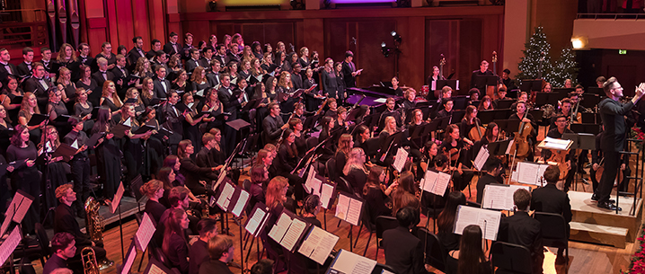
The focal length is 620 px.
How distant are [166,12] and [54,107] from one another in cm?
982

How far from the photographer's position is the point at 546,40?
16237mm

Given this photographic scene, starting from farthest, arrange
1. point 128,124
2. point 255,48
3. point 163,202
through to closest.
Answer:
point 255,48 > point 128,124 > point 163,202

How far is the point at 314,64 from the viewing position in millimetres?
13941

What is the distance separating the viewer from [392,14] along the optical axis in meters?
17.4

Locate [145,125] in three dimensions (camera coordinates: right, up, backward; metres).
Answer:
(-2.33, 0.15, -8.11)

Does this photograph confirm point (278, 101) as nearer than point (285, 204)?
No

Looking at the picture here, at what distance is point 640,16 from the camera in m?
14.5

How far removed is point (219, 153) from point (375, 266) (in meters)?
4.20

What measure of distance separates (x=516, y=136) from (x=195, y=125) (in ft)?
16.7

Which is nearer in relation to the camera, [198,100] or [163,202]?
[163,202]

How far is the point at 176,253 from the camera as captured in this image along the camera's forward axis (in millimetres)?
5461

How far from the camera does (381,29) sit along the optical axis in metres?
17.8

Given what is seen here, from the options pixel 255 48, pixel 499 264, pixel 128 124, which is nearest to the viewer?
pixel 499 264

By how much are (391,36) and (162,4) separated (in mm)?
6480

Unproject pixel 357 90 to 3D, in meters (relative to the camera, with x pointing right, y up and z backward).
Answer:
(0.81, 1.07, -14.22)

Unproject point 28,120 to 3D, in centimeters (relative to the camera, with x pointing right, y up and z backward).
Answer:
(-370, 20, -772)

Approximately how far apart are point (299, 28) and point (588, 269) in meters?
12.8

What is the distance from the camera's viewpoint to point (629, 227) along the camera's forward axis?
7.48 meters

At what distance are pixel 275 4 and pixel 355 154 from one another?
38.5 feet

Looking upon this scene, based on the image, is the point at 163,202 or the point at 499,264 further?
the point at 163,202

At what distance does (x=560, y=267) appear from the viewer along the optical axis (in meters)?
6.83

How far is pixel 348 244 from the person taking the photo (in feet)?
24.6
